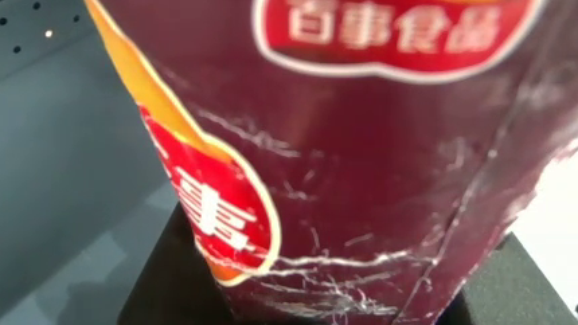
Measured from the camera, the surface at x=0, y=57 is 30 cm away.
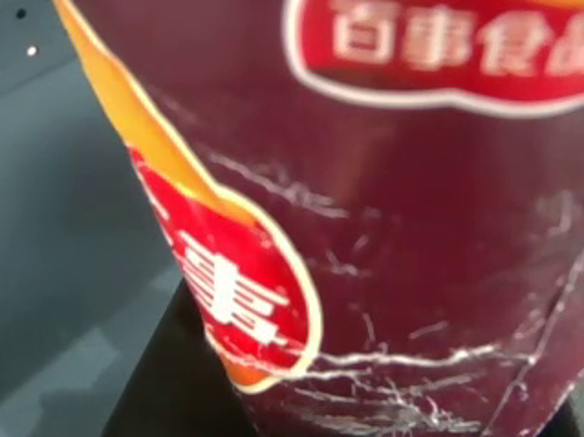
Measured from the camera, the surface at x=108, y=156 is 32 cm away.
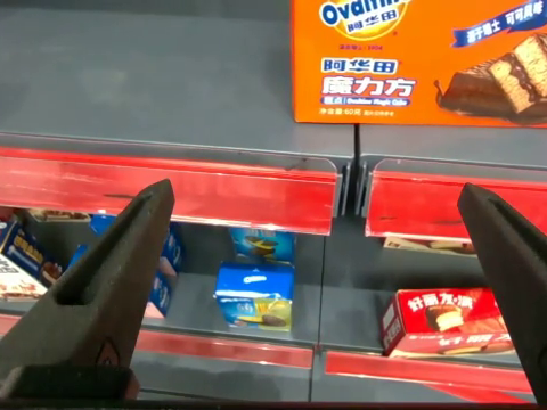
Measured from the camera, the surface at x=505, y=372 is 50 cm away.
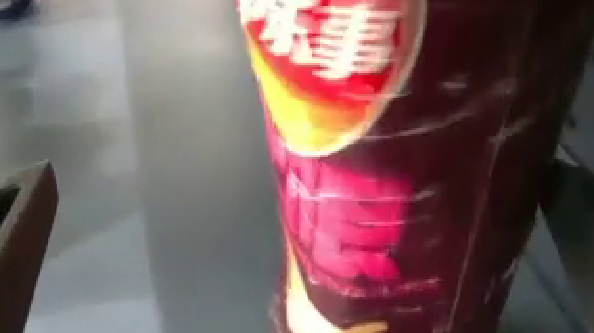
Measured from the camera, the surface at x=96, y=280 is 26 cm away.
